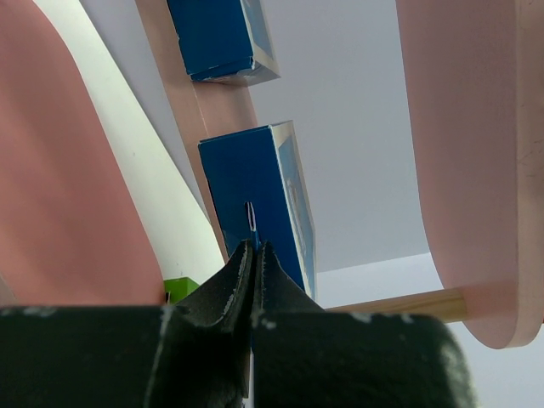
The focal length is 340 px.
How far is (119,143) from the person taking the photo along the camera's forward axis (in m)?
0.435

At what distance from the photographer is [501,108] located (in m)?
0.173

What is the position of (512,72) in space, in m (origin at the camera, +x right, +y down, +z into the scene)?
(0.116, -0.065, 0.158)

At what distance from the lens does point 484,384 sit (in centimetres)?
58.4

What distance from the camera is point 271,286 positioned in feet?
0.299

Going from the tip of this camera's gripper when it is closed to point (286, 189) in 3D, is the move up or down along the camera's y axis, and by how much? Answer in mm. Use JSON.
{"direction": "up", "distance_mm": 25}

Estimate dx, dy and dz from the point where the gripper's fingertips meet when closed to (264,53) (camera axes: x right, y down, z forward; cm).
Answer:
(0.2, -11.3, 5.8)

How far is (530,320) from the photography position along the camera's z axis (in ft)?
0.672

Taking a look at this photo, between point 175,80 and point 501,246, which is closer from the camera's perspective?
point 175,80

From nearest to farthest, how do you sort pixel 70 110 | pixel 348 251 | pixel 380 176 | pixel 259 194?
1. pixel 259 194
2. pixel 70 110
3. pixel 380 176
4. pixel 348 251

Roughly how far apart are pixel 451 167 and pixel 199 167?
193 mm

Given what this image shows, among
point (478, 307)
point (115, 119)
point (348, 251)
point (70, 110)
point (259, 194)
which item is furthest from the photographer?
point (348, 251)

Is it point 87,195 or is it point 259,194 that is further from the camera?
point 87,195

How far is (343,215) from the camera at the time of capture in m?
0.705

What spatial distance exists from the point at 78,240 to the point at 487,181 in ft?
1.048

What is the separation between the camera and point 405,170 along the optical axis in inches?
24.71

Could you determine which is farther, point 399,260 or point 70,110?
point 399,260

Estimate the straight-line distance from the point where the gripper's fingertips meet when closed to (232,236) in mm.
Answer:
21

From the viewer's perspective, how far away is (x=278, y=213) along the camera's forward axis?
0.158m

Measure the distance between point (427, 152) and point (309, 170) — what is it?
32.8 cm

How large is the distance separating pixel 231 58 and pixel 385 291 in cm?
71.1

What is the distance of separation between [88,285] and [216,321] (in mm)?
278

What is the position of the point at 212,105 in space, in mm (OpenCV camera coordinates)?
(-34, -59, 194)

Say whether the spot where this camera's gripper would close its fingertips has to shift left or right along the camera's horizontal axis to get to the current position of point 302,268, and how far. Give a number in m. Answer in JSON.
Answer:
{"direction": "right", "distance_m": 0.021}

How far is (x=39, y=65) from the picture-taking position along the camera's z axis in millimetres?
288

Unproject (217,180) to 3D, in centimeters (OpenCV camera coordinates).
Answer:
(-2.5, -1.3, 15.8)

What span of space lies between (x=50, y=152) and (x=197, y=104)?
0.614ft
